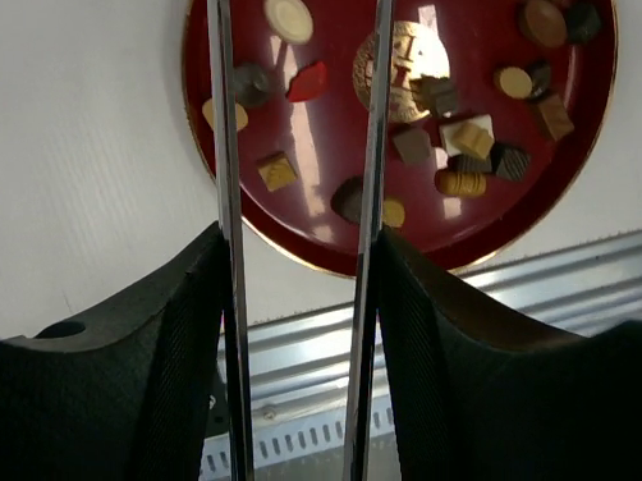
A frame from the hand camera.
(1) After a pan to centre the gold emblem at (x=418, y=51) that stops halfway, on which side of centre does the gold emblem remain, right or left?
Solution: right
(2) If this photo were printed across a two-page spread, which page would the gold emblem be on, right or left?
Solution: right
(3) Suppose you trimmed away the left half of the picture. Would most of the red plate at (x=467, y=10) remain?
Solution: yes
